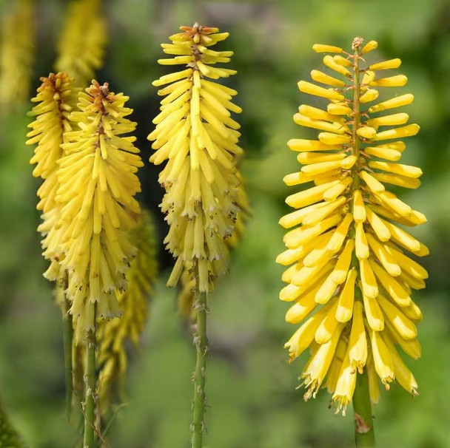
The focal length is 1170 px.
Q1. What's the depth of the stem at [68, 355] in this frame? I need it in m. Digits only.
A1. 0.668

